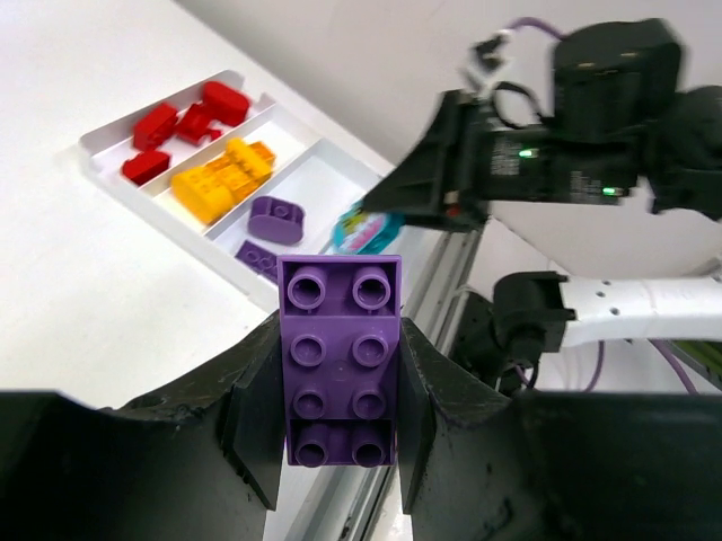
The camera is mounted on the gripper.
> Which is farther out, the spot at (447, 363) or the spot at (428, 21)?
The spot at (428, 21)
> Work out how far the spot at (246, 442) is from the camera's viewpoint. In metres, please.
0.089 m
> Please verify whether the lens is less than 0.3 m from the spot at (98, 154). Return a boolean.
False
